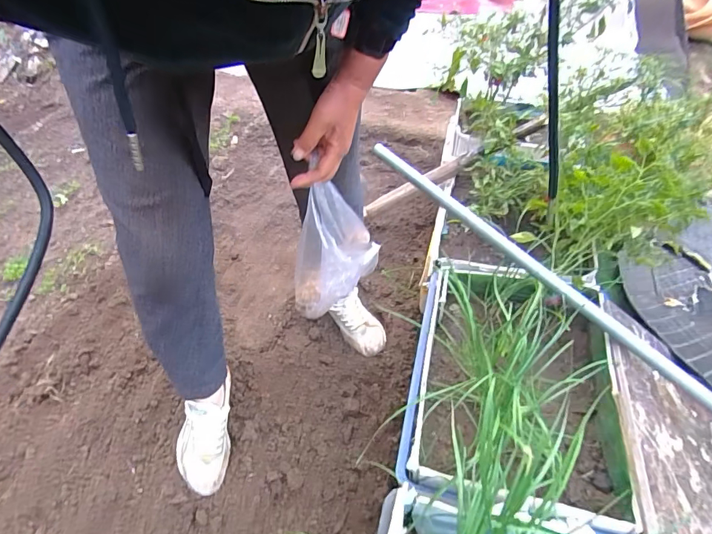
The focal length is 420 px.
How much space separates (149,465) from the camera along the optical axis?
865mm

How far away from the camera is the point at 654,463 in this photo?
2.136 feet

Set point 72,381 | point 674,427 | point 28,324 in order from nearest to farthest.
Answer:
point 674,427 → point 72,381 → point 28,324

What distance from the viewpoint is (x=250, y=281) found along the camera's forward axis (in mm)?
1231

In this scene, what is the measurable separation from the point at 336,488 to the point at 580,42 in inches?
48.85

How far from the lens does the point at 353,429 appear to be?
930mm

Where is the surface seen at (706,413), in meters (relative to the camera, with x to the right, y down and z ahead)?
(0.629, 0.266, 0.827)

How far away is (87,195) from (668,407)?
1.80 m

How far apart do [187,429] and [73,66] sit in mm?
690

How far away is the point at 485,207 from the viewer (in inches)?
40.56

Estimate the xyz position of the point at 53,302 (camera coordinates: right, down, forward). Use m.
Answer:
(-0.867, 0.102, 1.141)

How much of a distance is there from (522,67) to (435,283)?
721 mm

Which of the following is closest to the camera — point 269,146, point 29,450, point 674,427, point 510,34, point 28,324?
point 674,427

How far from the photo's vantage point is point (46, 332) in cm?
107.0

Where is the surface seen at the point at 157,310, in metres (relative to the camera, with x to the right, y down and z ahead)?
(-0.300, 0.065, 0.613)

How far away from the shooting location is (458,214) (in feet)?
2.89

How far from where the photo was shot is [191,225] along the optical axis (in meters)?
0.56

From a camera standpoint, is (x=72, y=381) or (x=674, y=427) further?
(x=72, y=381)

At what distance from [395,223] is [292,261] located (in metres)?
0.35

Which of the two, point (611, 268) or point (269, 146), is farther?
point (269, 146)

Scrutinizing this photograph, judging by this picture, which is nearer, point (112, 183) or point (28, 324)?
point (112, 183)

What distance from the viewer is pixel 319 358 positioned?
40.51 inches

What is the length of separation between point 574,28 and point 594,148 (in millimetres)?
389
